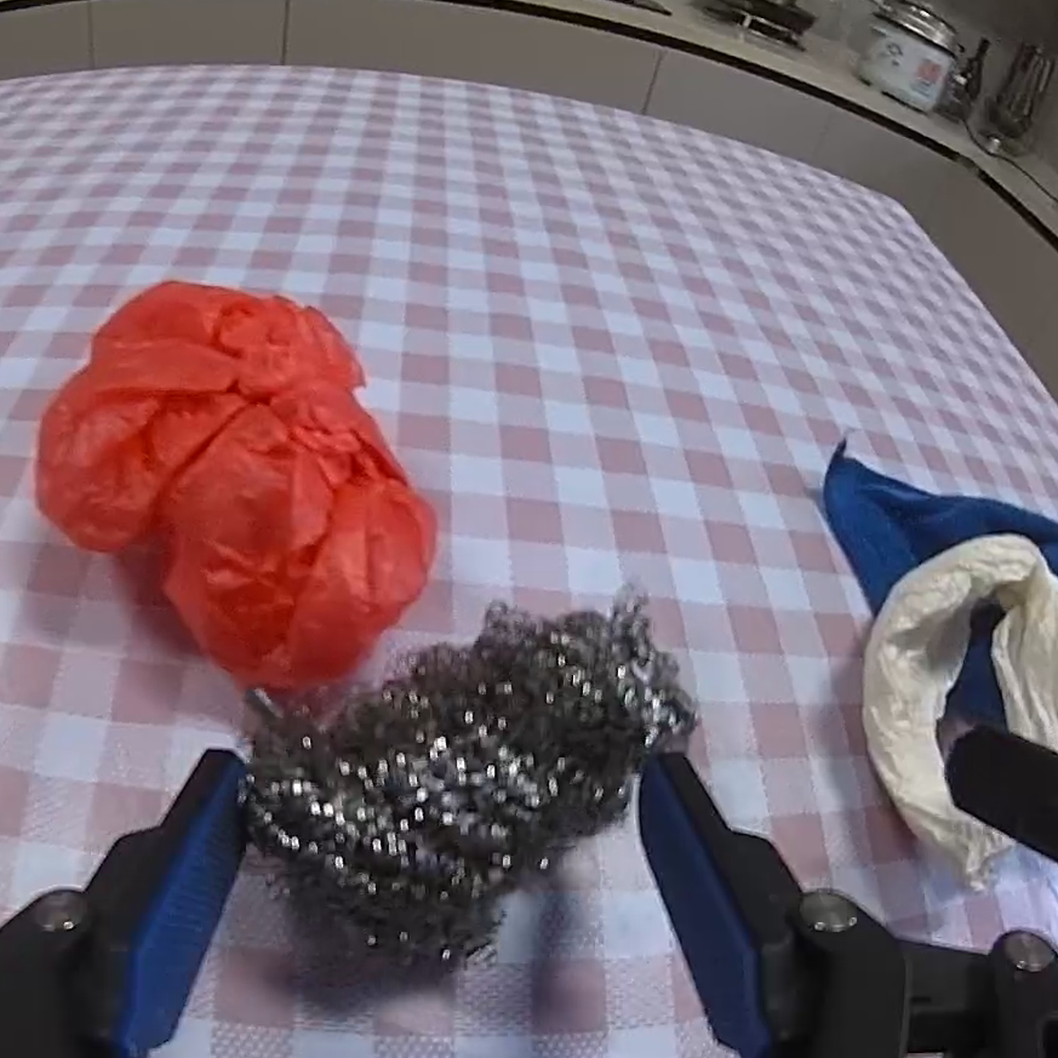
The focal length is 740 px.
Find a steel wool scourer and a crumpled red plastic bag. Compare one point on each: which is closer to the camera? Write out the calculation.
Steel wool scourer: at (461, 781), depth ≈ 11.0 cm
Crumpled red plastic bag: at (242, 502), depth ≈ 13.0 cm
Depths: 11.0 < 13.0
Answer: steel wool scourer
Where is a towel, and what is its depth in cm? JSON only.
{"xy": [988, 705], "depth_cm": 16.5}
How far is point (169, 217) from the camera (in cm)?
26.6
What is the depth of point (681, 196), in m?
0.351
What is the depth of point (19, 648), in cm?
14.9
